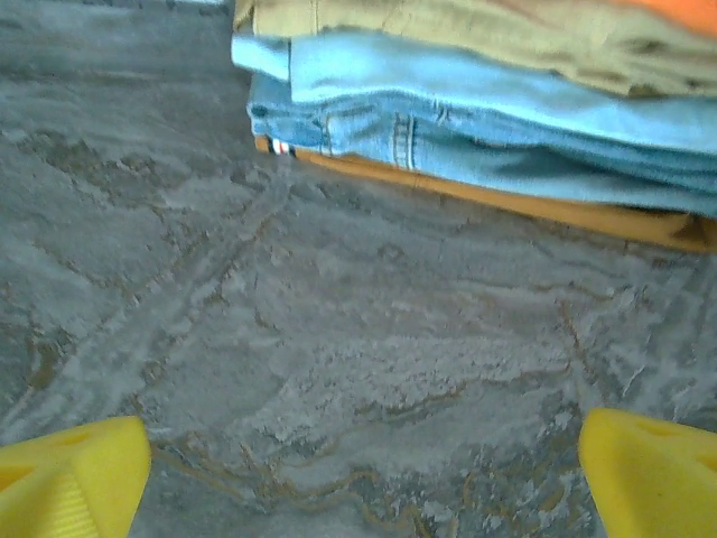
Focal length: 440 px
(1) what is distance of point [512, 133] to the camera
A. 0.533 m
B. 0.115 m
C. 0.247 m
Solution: C
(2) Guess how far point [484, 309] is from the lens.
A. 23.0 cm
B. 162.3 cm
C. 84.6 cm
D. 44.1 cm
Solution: A
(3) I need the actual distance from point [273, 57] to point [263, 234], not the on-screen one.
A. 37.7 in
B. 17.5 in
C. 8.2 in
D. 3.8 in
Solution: D
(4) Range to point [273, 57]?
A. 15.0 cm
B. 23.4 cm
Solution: B
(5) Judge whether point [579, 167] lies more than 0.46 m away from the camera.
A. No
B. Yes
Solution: A
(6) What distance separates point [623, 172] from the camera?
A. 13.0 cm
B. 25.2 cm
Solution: B
